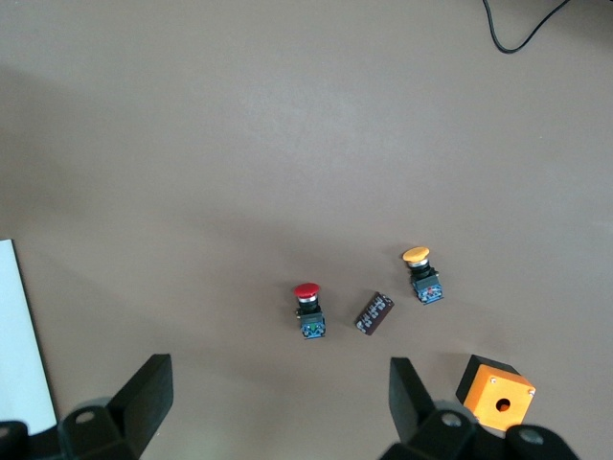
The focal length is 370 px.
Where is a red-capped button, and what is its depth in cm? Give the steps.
Pixel: (305, 291)
Edge pixels: (294, 292), (319, 288)
Size in the image = √((319 − 294)² + (292 − 288)²) = 25 px
Actual size ≈ 3.8 cm
Distance = focal length × actual size / size in the image = 370 × 3.8 / 25 = 56.2 cm
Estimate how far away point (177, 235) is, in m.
0.562
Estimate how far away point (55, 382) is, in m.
0.603
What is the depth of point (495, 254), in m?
0.558
